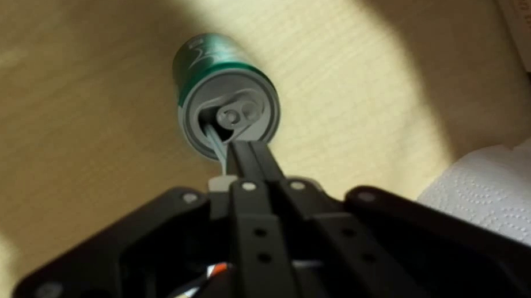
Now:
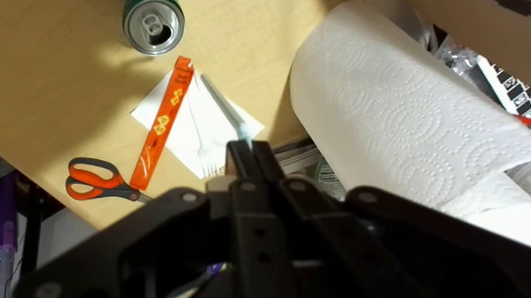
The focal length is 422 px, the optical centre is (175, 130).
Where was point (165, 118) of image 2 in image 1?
hidden
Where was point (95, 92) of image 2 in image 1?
hidden
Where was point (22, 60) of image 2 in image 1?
[31, 202]
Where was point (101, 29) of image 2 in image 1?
[142, 167]
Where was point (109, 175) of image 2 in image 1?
out of view
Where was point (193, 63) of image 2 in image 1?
hidden
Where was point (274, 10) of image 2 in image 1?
[381, 154]
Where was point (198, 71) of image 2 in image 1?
hidden
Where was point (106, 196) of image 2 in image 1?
out of view
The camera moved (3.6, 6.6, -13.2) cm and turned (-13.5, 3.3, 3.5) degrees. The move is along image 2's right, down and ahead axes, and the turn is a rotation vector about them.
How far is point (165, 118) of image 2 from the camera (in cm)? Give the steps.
Match in image 1: hidden, so can't triangulate
Depth: about 55.1 cm
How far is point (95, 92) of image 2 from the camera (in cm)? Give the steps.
Match in image 1: hidden, so can't triangulate
Depth: about 52.4 cm
